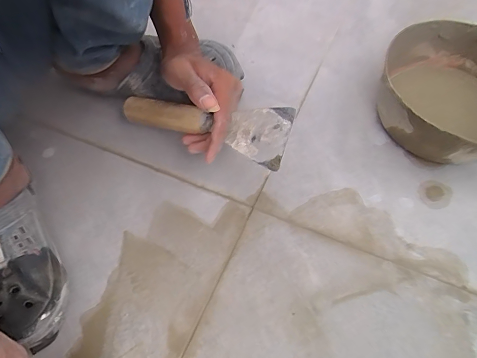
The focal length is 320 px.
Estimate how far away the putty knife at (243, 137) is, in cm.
37.0
